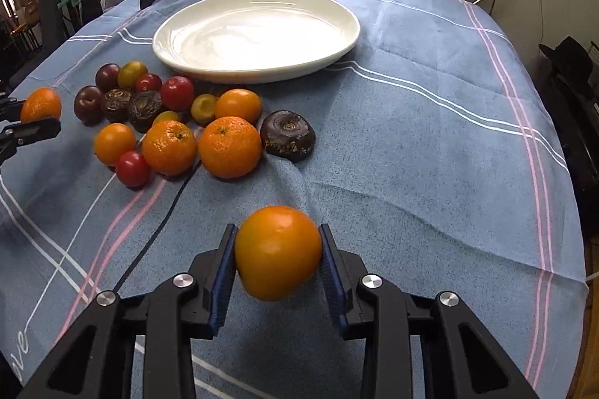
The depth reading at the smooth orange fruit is 4 inches.
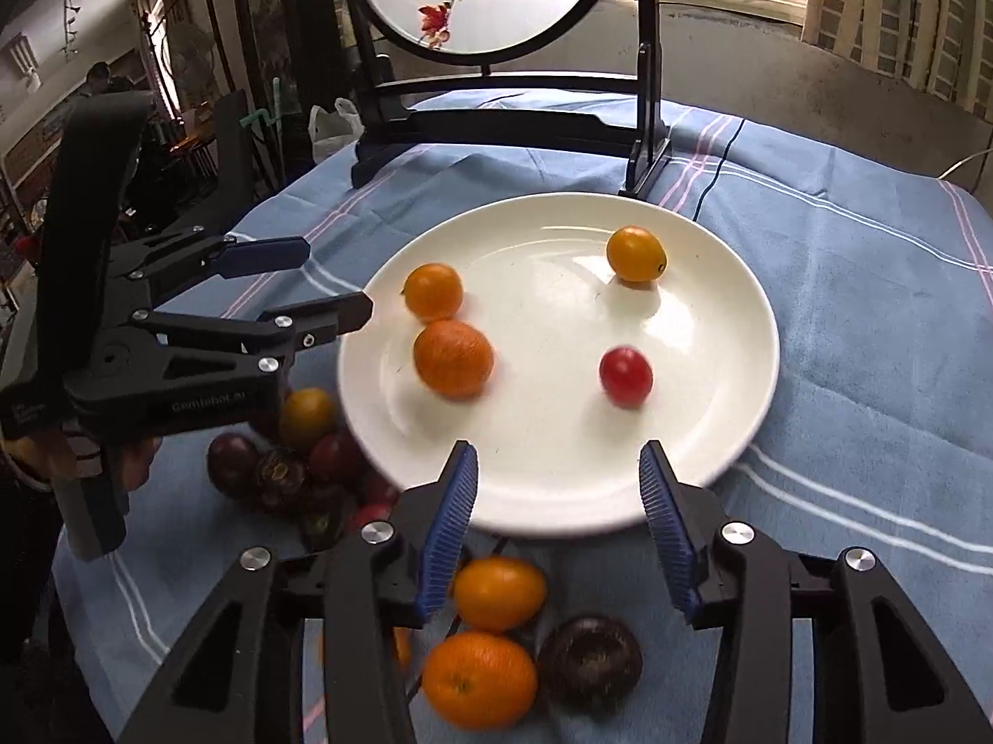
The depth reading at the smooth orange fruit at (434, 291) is 10 inches.
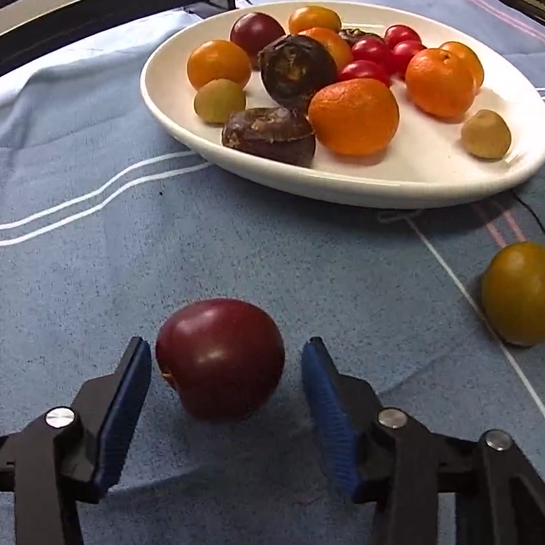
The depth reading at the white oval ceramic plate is 6 inches.
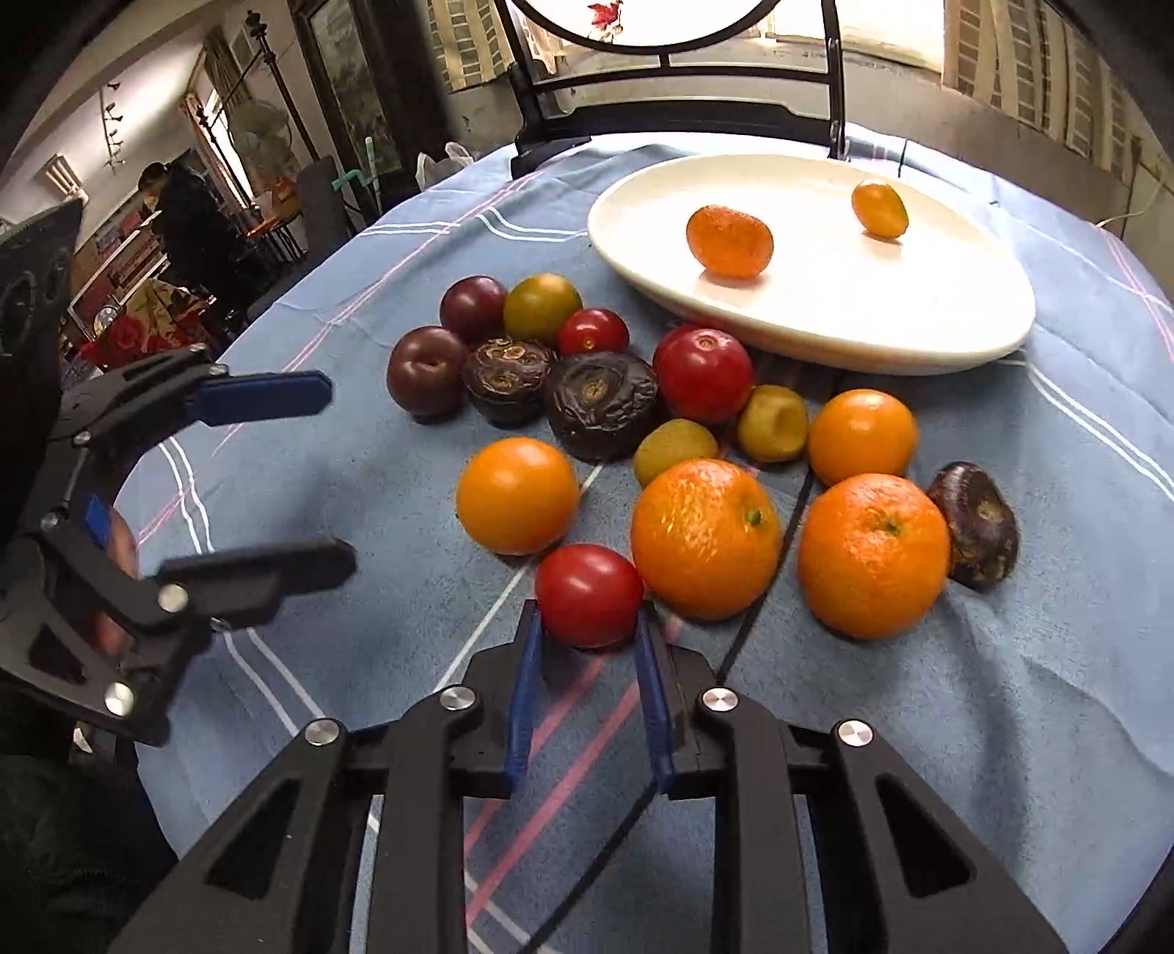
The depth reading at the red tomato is 5 inches.
